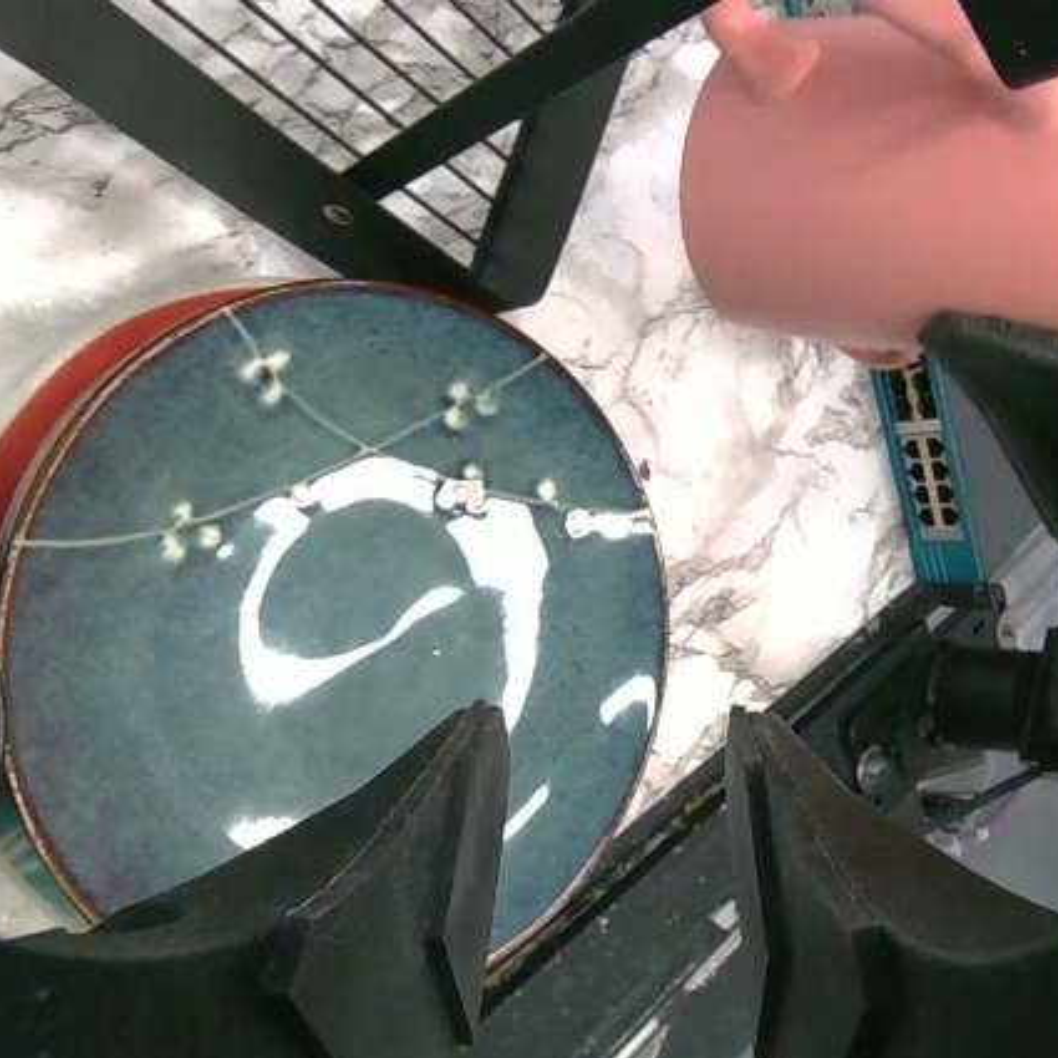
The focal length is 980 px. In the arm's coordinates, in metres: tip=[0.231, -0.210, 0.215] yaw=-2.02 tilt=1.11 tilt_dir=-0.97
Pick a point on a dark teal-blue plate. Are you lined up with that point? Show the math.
Dark teal-blue plate: pixel (344, 516)
Going straight down, the gripper lands at: (209, 684)
Error right in the image ≈ 0.039 m
Error up in the image ≈ 0.049 m
Image right, in the arm's axes = (cos(yaw), sin(yaw)) = (cos(-2.02), sin(-2.02)) = (-0.434, -0.901)
Image up, in the arm's axes = (-sin(yaw), cos(yaw)) = (0.901, -0.434)
Move = error right × image right + error up × image up = 0.039 × (-0.434, -0.901) + 0.049 × (0.901, -0.434) = (0.027, -0.056) m
Goal = tip + move = (0.231, -0.210) + (0.027, -0.056) = (0.258, -0.266) m
Length of the move = √(0.027² + (-0.056)²) = 0.062 m
Lined up (within 0.02 m)? 0.062 ≥ 0.02, so no
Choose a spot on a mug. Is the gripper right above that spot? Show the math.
Mug: pixel (870, 187)
Going straight down, the gripper lands at: (209, 684)
Error right in the image ≈ 0.089 m
Error up in the image ≈ 0.116 m
Image right, in the arm's axes = (cos(yaw), sin(yaw)) = (cos(-2.02), sin(-2.02)) = (-0.434, -0.901)
Image up, in the arm's axes = (-sin(yaw), cos(yaw)) = (0.901, -0.434)
Move = error right × image right + error up × image up = 0.089 × (-0.434, -0.901) + 0.116 × (0.901, -0.434) = (0.066, -0.131) m
Goal = tip + move = (0.231, -0.210) + (0.066, -0.131) = (0.297, -0.341) m
Length of the move = √(0.066² + (-0.131)²) = 0.147 m
Lined up (within 0.02 m)? 0.147 ≥ 0.02, so no
